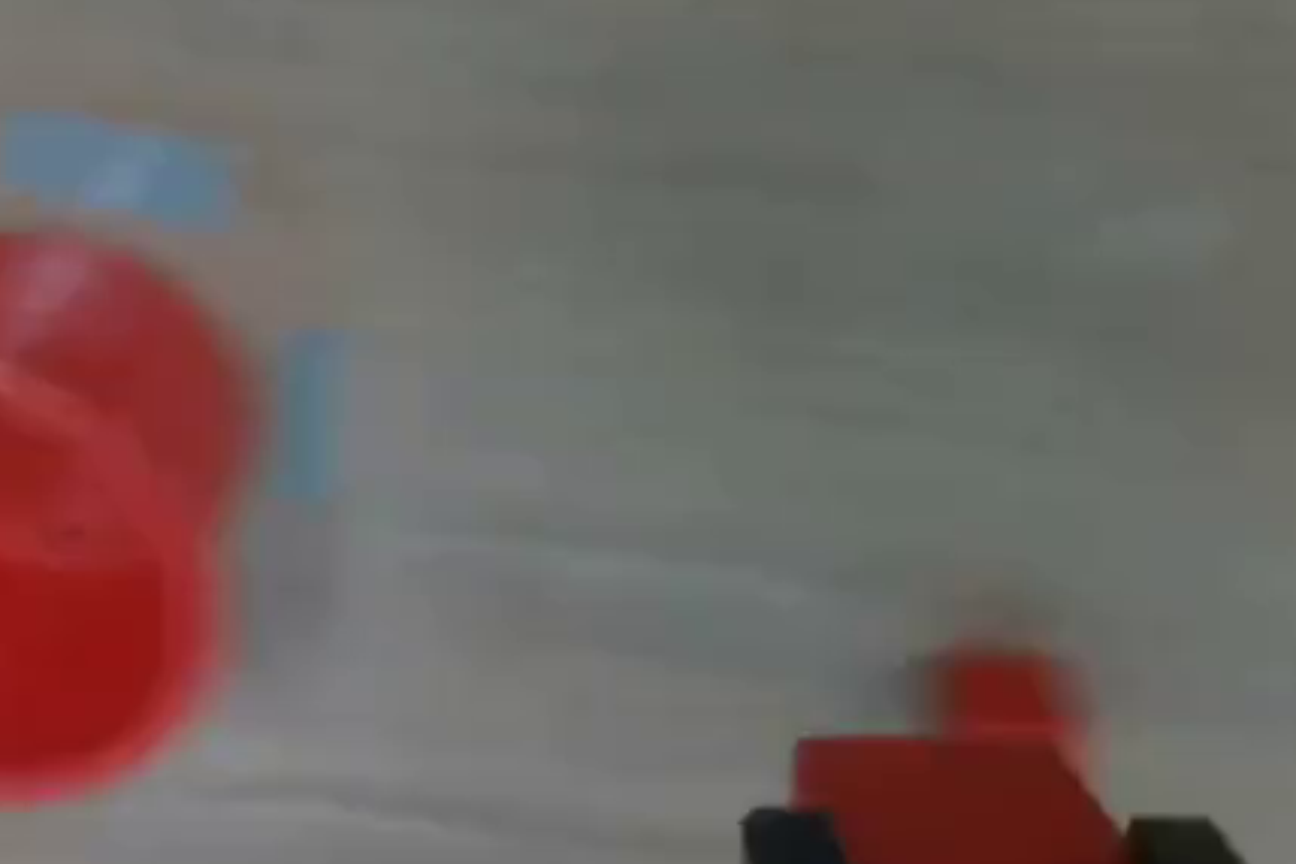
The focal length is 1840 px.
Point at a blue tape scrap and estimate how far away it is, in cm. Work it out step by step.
Location: (77, 161)
Opposite edges: (2, 147), (233, 193)
Apparent span = √((233 - 2)² + (193 - 147)²) = 236 px
True span ≈ 4.6 cm
Distance from the camera = focal length × true span / apparent span = 1840 × 4.6 / 236 = 35.9 cm
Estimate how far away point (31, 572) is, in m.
0.393
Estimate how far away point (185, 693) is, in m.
0.328
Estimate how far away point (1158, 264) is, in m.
0.367
